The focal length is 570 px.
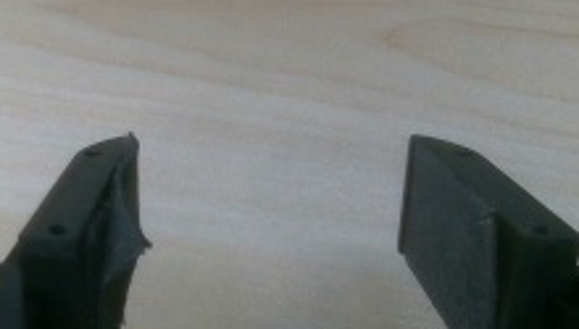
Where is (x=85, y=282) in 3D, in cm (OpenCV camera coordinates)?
(-2.5, 1.5, 6.9)

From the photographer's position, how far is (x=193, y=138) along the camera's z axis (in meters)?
0.15

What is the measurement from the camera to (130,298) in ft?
0.45

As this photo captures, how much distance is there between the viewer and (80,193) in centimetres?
7.8

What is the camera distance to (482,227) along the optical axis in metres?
0.08

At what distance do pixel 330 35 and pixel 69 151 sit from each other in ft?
0.26

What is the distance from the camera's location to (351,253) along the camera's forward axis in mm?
141

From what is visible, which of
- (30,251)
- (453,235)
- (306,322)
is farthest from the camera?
(306,322)

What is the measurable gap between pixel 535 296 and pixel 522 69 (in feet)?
0.31

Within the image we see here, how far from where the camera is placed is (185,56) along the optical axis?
157 millimetres

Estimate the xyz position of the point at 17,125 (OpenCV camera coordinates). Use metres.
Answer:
(-0.075, -0.011, 0.150)

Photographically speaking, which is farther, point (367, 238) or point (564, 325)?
point (367, 238)

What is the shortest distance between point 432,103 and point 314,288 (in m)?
0.06

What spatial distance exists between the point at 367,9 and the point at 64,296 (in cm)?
12.1

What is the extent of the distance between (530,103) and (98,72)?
0.12m

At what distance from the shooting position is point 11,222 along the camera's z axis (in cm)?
14.2

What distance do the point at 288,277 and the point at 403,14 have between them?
0.08m

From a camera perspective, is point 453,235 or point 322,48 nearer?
point 453,235

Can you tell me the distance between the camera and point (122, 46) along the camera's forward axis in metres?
0.16

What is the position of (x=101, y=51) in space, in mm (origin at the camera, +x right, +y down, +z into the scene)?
(-54, -32, 157)

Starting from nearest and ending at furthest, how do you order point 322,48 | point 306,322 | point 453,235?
point 453,235
point 306,322
point 322,48

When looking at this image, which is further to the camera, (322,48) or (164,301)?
(322,48)

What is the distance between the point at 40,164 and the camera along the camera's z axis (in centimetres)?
14.7
